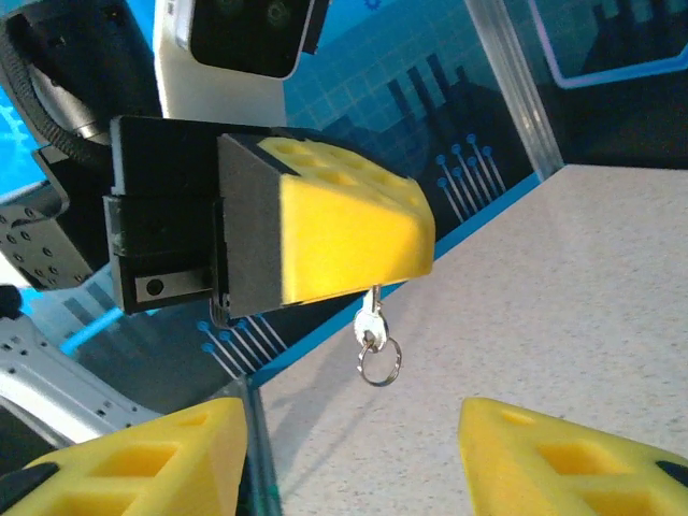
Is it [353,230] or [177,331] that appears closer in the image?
[353,230]

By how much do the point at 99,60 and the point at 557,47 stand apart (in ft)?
2.426

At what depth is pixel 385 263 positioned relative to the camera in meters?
0.108

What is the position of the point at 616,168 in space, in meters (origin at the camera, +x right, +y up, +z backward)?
(0.453, 0.157, -0.697)

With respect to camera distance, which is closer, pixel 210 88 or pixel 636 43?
pixel 210 88

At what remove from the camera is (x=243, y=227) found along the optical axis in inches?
4.93

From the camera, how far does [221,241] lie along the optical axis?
14.7 centimetres

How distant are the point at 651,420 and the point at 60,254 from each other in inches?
17.75

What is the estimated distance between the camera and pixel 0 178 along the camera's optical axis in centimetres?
56.6

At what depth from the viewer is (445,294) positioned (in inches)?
26.17

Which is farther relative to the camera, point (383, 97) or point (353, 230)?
point (383, 97)

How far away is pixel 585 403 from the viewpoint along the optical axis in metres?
0.392

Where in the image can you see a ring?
(378, 360)

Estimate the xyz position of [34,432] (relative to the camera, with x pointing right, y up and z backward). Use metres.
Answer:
(-0.478, -0.262, -0.640)

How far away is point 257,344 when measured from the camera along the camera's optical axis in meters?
0.808

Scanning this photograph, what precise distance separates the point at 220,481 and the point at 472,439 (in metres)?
0.050

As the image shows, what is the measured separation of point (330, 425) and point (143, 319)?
396 millimetres

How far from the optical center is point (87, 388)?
16.30 inches

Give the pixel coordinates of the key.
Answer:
[369,319]
